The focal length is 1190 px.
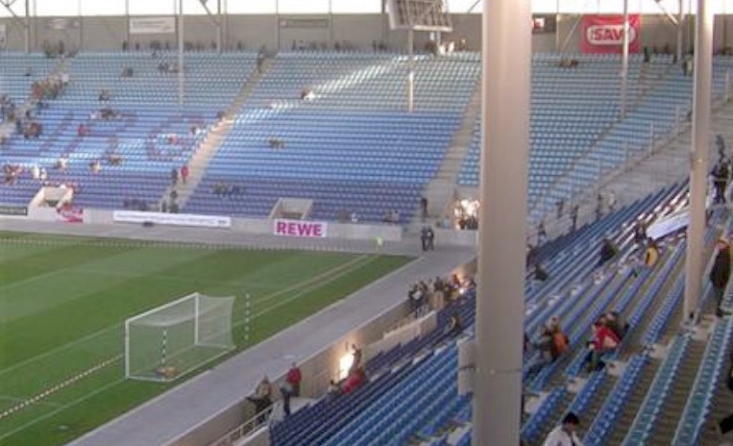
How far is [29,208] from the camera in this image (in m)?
43.3

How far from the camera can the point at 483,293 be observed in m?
6.18

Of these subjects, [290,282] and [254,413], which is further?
[290,282]

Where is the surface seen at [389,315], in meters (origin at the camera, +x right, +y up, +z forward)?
(0.50, -2.00, 25.67)

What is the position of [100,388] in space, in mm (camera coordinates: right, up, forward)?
(-4630, -2883, 20627)

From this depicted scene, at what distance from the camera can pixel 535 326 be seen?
64.9 feet

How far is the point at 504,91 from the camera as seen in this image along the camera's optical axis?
598cm

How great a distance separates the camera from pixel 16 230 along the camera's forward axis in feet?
131

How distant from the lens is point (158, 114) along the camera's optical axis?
163ft

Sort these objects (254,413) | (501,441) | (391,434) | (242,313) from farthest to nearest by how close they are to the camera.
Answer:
(242,313) > (254,413) > (391,434) > (501,441)

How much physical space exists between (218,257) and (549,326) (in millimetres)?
19419

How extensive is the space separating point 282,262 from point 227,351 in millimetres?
10593

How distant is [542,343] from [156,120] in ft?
115

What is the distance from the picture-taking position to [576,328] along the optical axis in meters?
18.3

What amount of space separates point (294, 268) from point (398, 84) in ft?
55.7

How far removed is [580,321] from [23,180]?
31.2 metres

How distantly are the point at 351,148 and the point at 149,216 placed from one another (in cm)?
795

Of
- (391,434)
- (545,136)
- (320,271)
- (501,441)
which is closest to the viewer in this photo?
(501,441)

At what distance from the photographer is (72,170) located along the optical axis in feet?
150

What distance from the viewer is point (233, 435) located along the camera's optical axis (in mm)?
18460

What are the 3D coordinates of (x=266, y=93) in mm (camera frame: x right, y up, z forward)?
(-4208, 5442, 49909)

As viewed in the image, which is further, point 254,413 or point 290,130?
point 290,130
